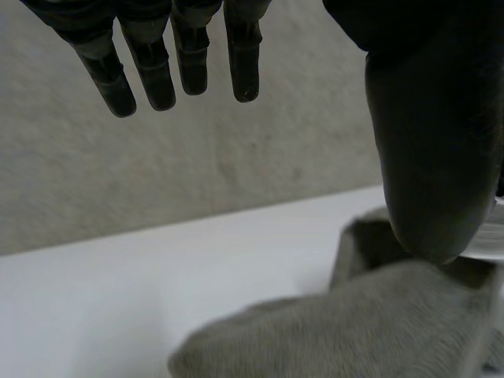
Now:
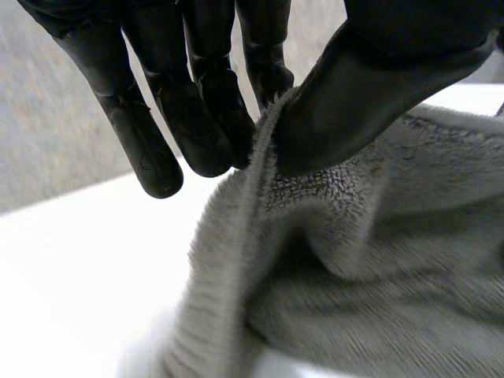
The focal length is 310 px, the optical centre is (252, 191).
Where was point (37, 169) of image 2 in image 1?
[48, 217]
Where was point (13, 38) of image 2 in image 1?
[55, 100]
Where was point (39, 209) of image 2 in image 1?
[41, 256]
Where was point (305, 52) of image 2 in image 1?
[322, 138]
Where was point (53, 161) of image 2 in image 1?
[65, 210]
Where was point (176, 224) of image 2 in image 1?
[170, 309]
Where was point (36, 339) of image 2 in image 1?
out of view
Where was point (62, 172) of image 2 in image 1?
[71, 221]
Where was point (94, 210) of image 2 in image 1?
[94, 271]
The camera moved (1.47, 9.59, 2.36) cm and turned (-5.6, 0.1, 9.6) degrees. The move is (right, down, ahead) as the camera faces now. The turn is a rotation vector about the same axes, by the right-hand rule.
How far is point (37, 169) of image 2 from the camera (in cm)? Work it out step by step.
Same point in image 1: (48, 217)
Lens distortion: small
Corrected for the turn = (48, 217) rotated by (5.6, -0.1, -9.6) degrees = (54, 220)
Disparity in y = 220 − 169 = 51 px
Pixels from centre = 220 − 191 = 29 px
Depth = (focal length × move down − pixels from centre × move ahead) ÷ disparity = (310 × 9.59 − 29 × 2.36) ÷ 51 = (2972.9 − 68.44) ÷ 51 = 2904.46 ÷ 51 = 57.0 cm
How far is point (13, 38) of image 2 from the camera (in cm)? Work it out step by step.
Same point in image 1: (55, 100)
Lens distortion: small
Corrected for the turn = (55, 100) rotated by (5.6, -0.1, -9.6) degrees = (33, 102)
Disparity in y = 102 − 38 = 64 px
Pixels from centre = 102 − 191 = -89 px
Depth = (focal length × move down − pixels from centre × move ahead) ÷ disparity = (310 × 9.59 − (-89) × 2.36) ÷ 64 = (2972.9 − (-210.04)) ÷ 64 = 3182.94 ÷ 64 = 49.7 cm
